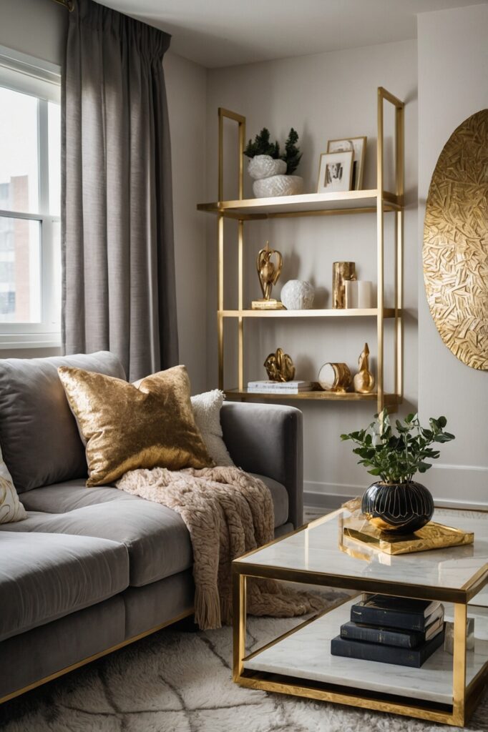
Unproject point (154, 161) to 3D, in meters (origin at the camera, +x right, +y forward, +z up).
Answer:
(-0.46, 4.40, 1.06)

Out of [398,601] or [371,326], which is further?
[371,326]

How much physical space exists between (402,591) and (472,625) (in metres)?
0.45

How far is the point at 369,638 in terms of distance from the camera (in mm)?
2186

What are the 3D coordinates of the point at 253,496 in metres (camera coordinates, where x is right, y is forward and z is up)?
(0.03, 2.91, -0.45)

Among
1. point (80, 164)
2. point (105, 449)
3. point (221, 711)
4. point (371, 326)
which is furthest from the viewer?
point (371, 326)

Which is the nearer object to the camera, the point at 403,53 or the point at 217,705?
the point at 217,705

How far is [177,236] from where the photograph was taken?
16.0ft

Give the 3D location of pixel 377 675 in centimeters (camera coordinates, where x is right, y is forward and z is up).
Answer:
(33, 210, -77)

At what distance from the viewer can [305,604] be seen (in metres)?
2.92

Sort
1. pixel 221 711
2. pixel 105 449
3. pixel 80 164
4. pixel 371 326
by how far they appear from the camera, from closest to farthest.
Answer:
1. pixel 221 711
2. pixel 105 449
3. pixel 80 164
4. pixel 371 326

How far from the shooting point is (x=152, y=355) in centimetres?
427

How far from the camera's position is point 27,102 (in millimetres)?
3863

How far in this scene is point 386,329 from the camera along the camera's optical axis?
4.60 m

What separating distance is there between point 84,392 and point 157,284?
58.2 inches

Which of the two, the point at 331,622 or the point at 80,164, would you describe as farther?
the point at 80,164

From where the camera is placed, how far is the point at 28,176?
3.89 m

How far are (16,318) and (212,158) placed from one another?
184 centimetres

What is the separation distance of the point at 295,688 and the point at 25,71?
2.87 m

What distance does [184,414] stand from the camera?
3.18 metres

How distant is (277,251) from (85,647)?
119 inches

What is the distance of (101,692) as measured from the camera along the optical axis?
2.25 m

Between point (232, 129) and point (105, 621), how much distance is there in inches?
138
